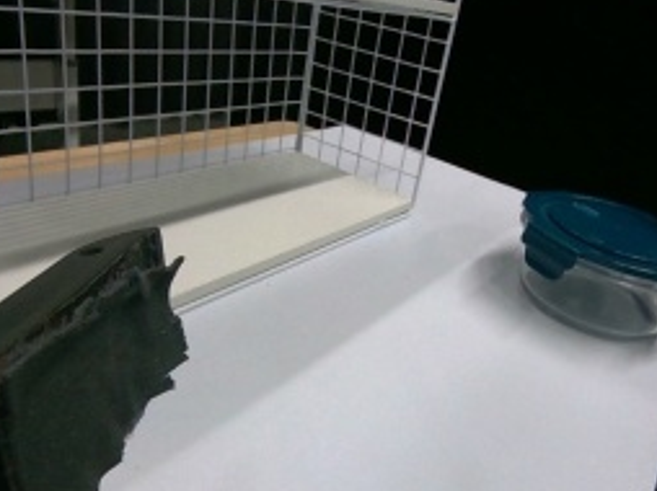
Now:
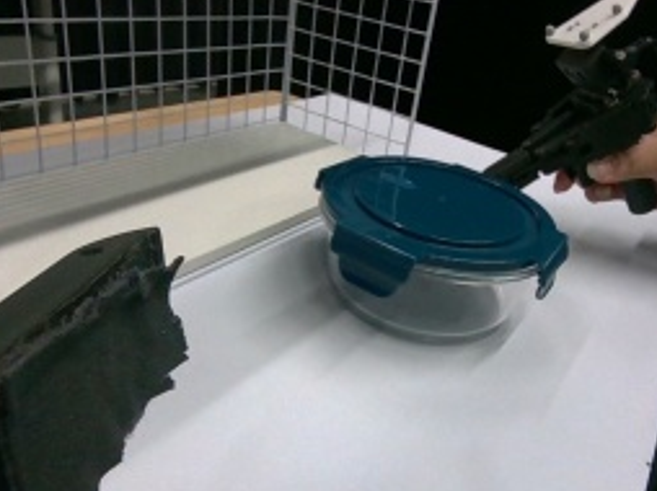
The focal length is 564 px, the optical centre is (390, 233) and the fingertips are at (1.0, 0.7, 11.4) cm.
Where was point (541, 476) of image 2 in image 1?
out of view
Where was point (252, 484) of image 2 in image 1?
out of view
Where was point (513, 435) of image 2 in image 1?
[516, 463]
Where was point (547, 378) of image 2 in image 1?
[550, 409]
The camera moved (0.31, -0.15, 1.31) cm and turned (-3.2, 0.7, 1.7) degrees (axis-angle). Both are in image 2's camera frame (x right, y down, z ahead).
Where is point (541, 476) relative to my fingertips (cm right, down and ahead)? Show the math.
Same point in image 1: out of view, so can't triangulate
Estimated depth ≈ 25.9 cm
Right of the camera ≈ 7.0 cm
Down from the camera ≈ 11.3 cm
Offset = (right, down, depth) - fingertips = (7.0, 11.3, 25.9) - (1.0, 0.7, 11.4) = (6.0, 10.6, 14.5) cm
Between the fingers? no
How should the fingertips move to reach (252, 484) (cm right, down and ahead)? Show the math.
Same point in image 1: out of view, so can't triangulate
Estimated depth ≈ 22.8 cm
Right of the camera ≈ -5.7 cm
Down from the camera ≈ 10.3 cm
Offset = (right, down, depth) - fingertips = (-5.7, 10.3, 22.8) - (1.0, 0.7, 11.4) = (-6.7, 9.6, 11.4) cm
Between the fingers? no
